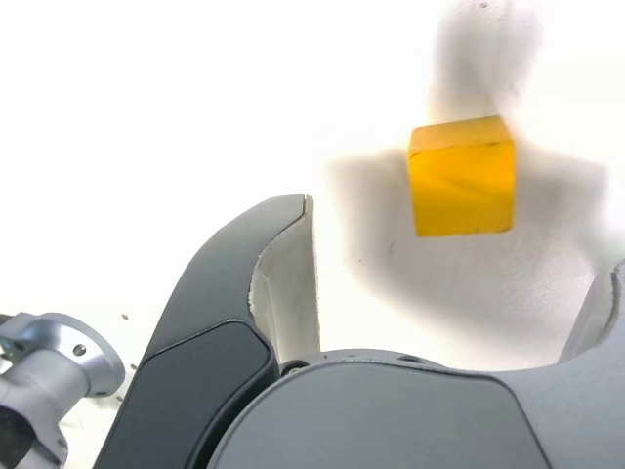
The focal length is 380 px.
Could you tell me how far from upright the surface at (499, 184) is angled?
88 deg

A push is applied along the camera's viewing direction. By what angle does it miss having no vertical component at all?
57 deg

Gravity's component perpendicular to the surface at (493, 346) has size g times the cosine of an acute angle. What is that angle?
0 deg

